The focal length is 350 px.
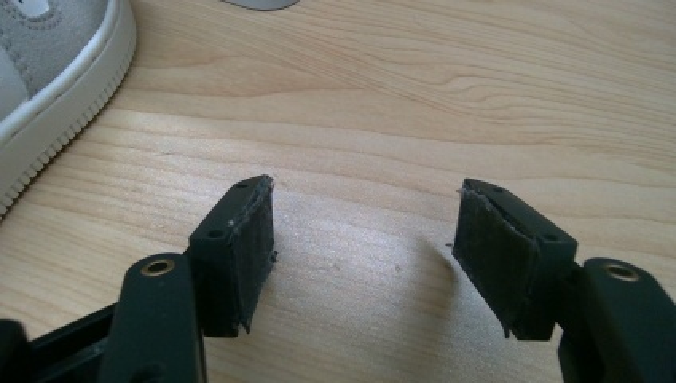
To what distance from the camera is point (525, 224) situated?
6.9cm

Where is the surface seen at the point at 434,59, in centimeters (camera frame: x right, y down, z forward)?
(4.5, -6.1, 16.0)

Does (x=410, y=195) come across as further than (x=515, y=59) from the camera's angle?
No

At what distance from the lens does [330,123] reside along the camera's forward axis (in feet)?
0.439

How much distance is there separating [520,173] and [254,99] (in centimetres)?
10.6

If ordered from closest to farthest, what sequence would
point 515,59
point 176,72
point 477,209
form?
point 477,209 → point 176,72 → point 515,59

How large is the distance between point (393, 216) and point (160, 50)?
11.8 cm

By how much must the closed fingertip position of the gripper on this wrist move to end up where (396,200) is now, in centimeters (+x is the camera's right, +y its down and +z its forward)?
(1.1, -0.3, 0.7)

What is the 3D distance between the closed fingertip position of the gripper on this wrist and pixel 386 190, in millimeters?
14

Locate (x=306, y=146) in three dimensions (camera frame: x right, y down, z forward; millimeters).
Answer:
(-11, -17, 127)

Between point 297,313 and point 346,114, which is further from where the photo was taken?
point 346,114

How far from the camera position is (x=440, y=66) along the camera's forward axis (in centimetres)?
15.8

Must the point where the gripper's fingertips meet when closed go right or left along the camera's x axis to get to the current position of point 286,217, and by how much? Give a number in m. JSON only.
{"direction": "left", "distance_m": 0.025}

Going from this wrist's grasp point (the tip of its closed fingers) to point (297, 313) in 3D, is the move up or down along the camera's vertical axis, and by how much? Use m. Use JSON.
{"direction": "down", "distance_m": 0.028}

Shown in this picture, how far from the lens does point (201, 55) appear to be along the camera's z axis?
0.145m

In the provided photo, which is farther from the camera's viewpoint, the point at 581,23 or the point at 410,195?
the point at 581,23

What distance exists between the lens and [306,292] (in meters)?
0.101

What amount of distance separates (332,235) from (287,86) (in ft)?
0.219

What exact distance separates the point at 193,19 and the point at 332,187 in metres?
0.106

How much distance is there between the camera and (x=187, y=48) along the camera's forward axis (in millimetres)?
147

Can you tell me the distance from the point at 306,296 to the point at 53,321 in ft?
0.218

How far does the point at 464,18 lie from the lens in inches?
7.07

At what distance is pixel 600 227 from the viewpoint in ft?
0.404

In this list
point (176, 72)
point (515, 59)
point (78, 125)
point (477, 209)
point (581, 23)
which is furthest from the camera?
point (581, 23)

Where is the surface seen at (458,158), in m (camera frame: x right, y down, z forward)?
(0.046, -0.012, 0.132)

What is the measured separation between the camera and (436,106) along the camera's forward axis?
145 millimetres

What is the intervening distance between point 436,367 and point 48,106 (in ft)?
0.453
